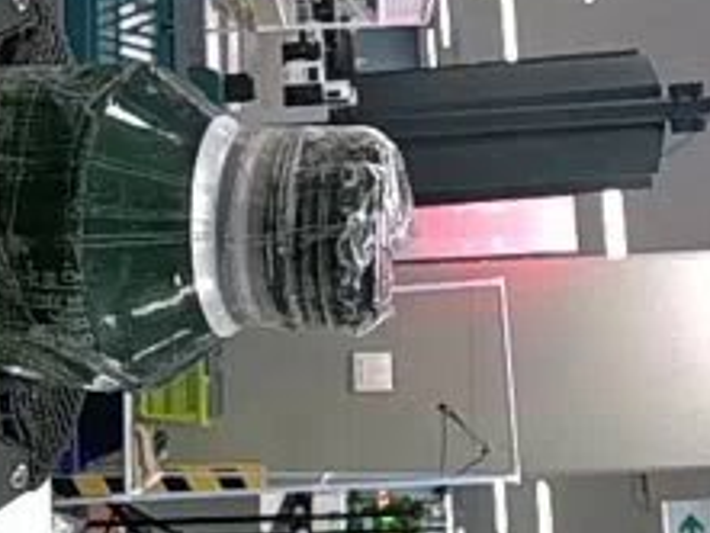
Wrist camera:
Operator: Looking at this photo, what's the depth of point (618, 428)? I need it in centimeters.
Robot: about 227.5 cm
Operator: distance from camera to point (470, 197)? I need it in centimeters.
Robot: about 172.0 cm
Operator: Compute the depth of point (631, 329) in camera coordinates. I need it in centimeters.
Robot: about 229.4 cm
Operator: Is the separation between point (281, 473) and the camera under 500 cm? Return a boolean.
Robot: true
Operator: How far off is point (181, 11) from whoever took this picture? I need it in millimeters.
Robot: about 611 mm
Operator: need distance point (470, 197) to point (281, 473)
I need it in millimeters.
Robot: about 1155 mm
